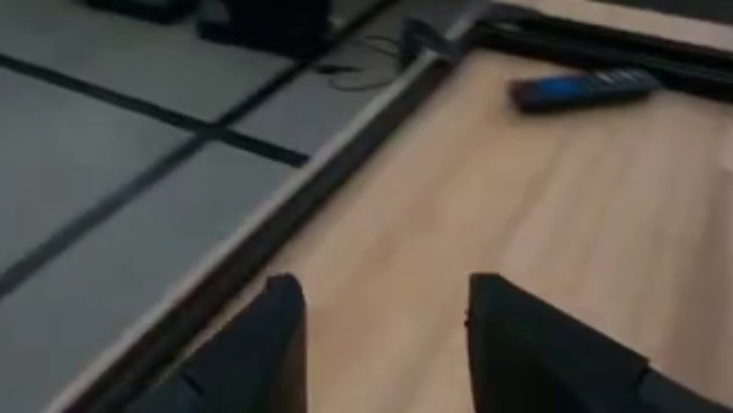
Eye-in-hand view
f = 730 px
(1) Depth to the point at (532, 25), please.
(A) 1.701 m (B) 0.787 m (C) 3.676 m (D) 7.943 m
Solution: (B) 0.787 m
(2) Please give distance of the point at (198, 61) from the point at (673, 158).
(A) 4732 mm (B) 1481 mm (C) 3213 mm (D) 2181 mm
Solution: (D) 2181 mm
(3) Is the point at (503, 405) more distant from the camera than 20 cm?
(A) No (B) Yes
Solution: (A) No
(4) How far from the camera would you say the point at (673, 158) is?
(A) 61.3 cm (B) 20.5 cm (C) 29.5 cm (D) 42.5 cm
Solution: (A) 61.3 cm
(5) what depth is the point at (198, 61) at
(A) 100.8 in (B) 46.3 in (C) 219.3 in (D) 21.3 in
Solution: (A) 100.8 in
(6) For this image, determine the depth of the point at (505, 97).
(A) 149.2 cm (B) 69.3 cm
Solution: (B) 69.3 cm
